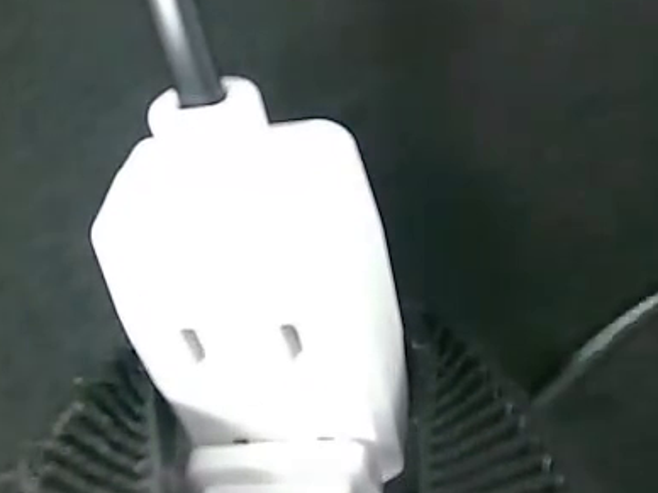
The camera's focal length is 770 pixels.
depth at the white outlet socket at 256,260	92mm
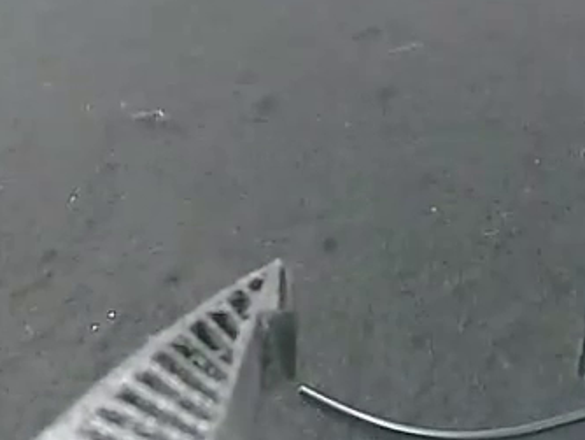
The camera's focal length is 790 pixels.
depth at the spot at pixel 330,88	326mm
